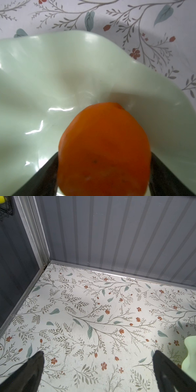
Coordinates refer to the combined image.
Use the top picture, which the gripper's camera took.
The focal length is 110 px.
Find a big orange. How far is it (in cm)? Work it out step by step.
Location: (104, 136)
Endpoints: (58, 149), (150, 149)
Span in pixels = 150 - 58 = 92 px
Real span ≈ 6.4 cm
Depth = focal length · real span / span in pixels = 110 · 6.4 / 92 = 7.7 cm
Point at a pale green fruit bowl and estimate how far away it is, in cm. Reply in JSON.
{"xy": [21, 84], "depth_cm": 10.0}
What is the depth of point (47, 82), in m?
0.107
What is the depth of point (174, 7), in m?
0.141
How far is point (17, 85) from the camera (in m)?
0.099
